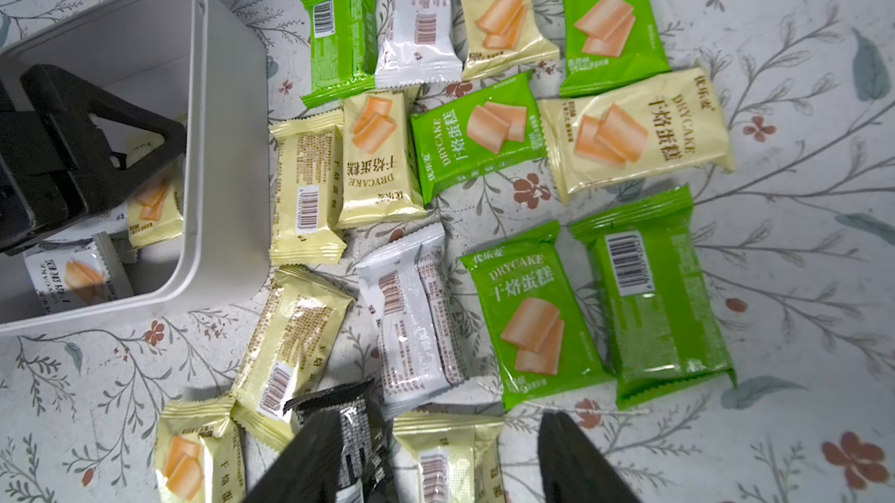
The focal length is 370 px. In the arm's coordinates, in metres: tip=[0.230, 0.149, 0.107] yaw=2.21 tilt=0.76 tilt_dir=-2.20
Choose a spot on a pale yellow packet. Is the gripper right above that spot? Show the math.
Pale yellow packet: at (649, 128)
Where the gripper would land: (499, 377)
Offset right in the image ≈ 0.079 m
Offset up in the image ≈ 0.111 m
Image right, in the arm's axes = (cos(yaw), sin(yaw)) = (cos(2.21), sin(2.21)) = (-0.597, 0.803)
Image up, in the arm's axes = (-sin(yaw), cos(yaw)) = (-0.803, -0.597)
Move = offset right × image right + offset up × image up = 0.079 × (-0.597, 0.803) + 0.111 × (-0.803, -0.597) = (-0.136, -0.003) m
Target = tip + move = (0.230, 0.149) + (-0.136, -0.003) = (0.094, 0.146) m
Distance to move = √((-0.136)² + (-0.003)²) = 0.136 m
Lined up (within 0.02 m)? 0.136 ≥ 0.02, so no
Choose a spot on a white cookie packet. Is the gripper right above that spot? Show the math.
White cookie packet: at (417, 54)
Where the gripper would land: (499, 377)
Offset right in the image ≈ -0.040 m
Offset up in the image ≈ 0.169 m
Image right, in the arm's axes = (cos(yaw), sin(yaw)) = (cos(2.21), sin(2.21)) = (-0.597, 0.803)
Image up, in the arm's axes = (-sin(yaw), cos(yaw)) = (-0.803, -0.597)
Move = offset right × image right + offset up × image up = -0.040 × (-0.597, 0.803) + 0.169 × (-0.803, -0.597) = (-0.112, -0.133) m
Target = tip + move = (0.230, 0.149) + (-0.112, -0.133) = (0.118, 0.016) m
Distance to move = √((-0.112)² + (-0.133)²) = 0.174 m
Lined up (within 0.02 m)? 0.174 ≥ 0.02, so no
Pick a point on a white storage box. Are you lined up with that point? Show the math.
White storage box: at (159, 45)
Where the gripper would land: (499, 377)
Offset right in the image ≈ -0.248 m
Offset up in the image ≈ 0.213 m
Image right, in the arm's axes = (cos(yaw), sin(yaw)) = (cos(2.21), sin(2.21)) = (-0.597, 0.803)
Image up, in the arm's axes = (-sin(yaw), cos(yaw)) = (-0.803, -0.597)
Move = offset right × image right + offset up × image up = -0.248 × (-0.597, 0.803) + 0.213 × (-0.803, -0.597) = (-0.023, -0.326) m
Target = tip + move = (0.230, 0.149) + (-0.023, -0.326) = (0.207, -0.177) m
Distance to move = √((-0.023)² + (-0.326)²) = 0.327 m
Lined up (within 0.02 m)? 0.327 ≥ 0.02, so no
